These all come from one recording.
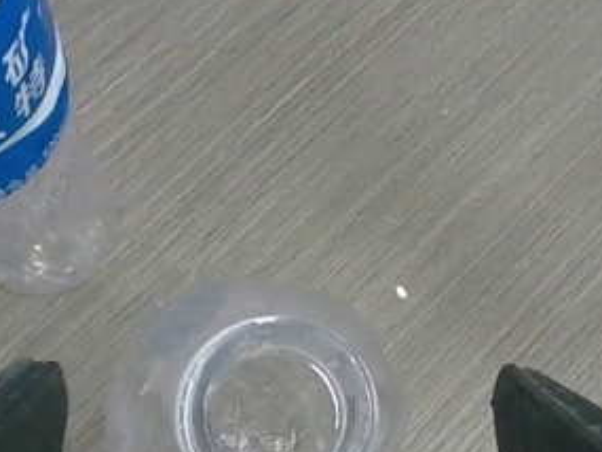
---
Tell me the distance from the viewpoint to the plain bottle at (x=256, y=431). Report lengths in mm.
Roughly 313 mm.
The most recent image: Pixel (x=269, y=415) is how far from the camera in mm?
Around 315 mm.
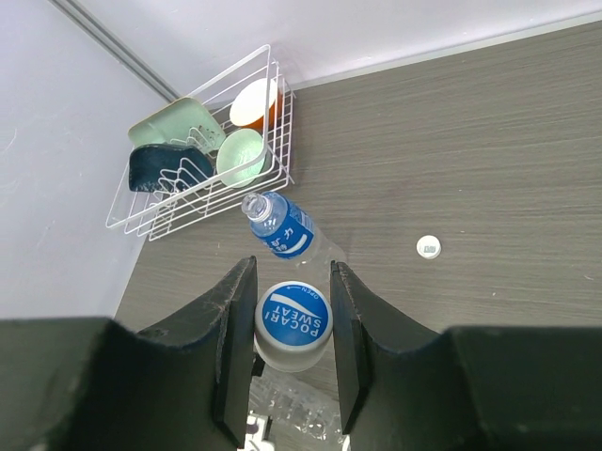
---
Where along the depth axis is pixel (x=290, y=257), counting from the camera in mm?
468 mm or so.
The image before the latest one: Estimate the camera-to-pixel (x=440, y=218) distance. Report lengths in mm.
The depth is 346 mm.
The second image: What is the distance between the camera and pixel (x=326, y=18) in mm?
Around 664 mm.
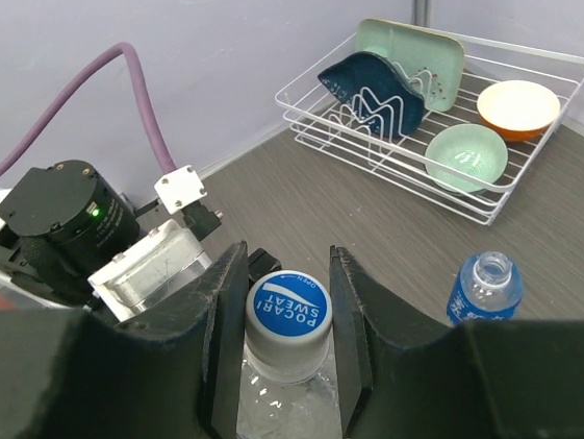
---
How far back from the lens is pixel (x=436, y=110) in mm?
Somewhere near 720 mm.
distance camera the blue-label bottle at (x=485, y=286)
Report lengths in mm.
360 mm, roughly.
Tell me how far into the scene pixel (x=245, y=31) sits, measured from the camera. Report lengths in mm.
Looks like 694 mm.
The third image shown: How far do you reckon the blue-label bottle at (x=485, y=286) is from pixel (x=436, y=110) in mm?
The distance is about 450 mm.
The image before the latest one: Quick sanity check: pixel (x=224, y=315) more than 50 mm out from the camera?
yes
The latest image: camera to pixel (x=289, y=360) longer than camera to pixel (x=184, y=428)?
yes
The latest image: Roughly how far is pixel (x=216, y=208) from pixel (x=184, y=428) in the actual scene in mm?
I get 673 mm.
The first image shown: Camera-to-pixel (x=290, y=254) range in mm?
I'd say 334 mm.
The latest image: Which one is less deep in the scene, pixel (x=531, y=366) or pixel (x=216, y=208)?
It looks like pixel (x=531, y=366) is nearer.
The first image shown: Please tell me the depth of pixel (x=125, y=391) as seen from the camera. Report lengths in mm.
I'd estimate 311 mm.
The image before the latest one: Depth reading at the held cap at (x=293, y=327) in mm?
Roughly 128 mm from the viewpoint.
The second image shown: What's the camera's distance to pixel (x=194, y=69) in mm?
Close to 877 mm.
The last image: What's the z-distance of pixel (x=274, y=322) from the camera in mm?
Around 126 mm.
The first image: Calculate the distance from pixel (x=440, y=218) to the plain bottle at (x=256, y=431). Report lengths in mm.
Around 115 mm.
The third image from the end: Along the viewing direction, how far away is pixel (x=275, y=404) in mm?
Maybe 317 mm.
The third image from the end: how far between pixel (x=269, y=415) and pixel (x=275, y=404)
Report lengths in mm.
The distance is about 5 mm.
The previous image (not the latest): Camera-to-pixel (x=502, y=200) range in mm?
It's 479 mm away.
